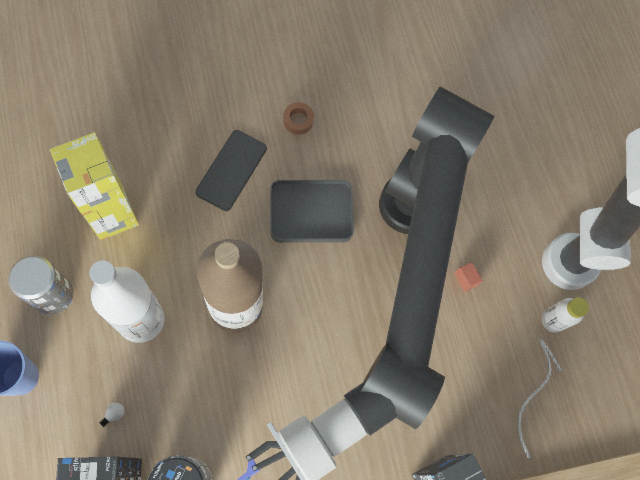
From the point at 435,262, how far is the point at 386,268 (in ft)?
0.923

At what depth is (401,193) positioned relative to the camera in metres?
1.163

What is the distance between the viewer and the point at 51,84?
4.292ft

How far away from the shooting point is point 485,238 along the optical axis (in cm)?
128.1

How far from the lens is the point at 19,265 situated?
3.564 feet

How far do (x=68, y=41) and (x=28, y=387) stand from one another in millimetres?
620

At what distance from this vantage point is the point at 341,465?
1153 mm

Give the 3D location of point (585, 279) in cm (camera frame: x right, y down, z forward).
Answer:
(44.3, 6.6, 123.5)

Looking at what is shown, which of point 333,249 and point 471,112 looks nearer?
point 471,112

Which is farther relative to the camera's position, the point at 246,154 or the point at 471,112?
the point at 246,154

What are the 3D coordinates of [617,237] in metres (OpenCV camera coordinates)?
(0.422, -0.004, 1.050)

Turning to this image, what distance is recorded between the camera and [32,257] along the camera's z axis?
3.580 ft

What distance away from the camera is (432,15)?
1.407 meters

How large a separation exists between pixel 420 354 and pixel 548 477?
388 mm

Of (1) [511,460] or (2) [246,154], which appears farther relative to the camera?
(2) [246,154]

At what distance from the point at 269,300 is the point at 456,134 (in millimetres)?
423

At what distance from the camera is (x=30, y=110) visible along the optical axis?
4.235ft
